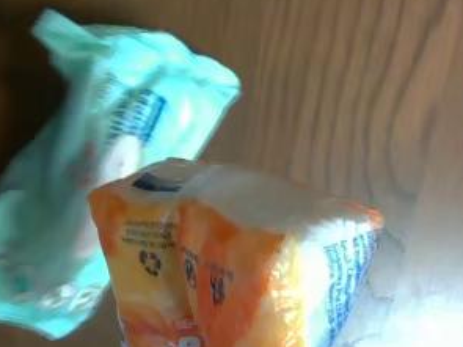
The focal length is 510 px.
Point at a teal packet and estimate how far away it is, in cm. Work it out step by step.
Location: (151, 96)
Opposite edges: (32, 328), (147, 32)
Size in the image = √((147 - 32)² + (328 - 32)²) = 318 px
True size ≈ 10.7 cm
Depth = focal length × true size / size in the image = 510 × 10.7 / 318 = 17.2 cm
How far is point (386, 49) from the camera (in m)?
0.23
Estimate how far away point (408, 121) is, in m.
0.23
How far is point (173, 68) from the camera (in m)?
0.18
